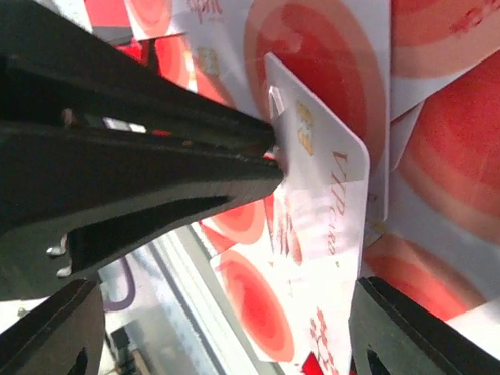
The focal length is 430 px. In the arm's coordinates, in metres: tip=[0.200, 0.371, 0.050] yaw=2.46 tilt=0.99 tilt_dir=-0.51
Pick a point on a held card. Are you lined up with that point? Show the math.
Held card: pixel (324, 204)
Where the gripper would land if lowered straight down: (341, 239)
Offset right in the picture ≈ -0.009 m
Offset up in the picture ≈ 0.004 m
Picture right, in the arm's axes = (cos(yaw), sin(yaw)) = (cos(2.46), sin(2.46)) = (-0.777, 0.630)
Picture up, in the arm's axes = (-sin(yaw), cos(yaw)) = (-0.630, -0.777)
Move = offset right × picture right + offset up × picture up = -0.009 × (-0.777, 0.630) + 0.004 × (-0.630, -0.777) = (0.004, -0.009) m
Goal = tip + move = (0.200, 0.371) + (0.004, -0.009) = (0.204, 0.362) m
Distance to move = √(0.004² + (-0.009)²) = 0.010 m
Lined up (within 0.02 m)? 0.010 < 0.02, so yes
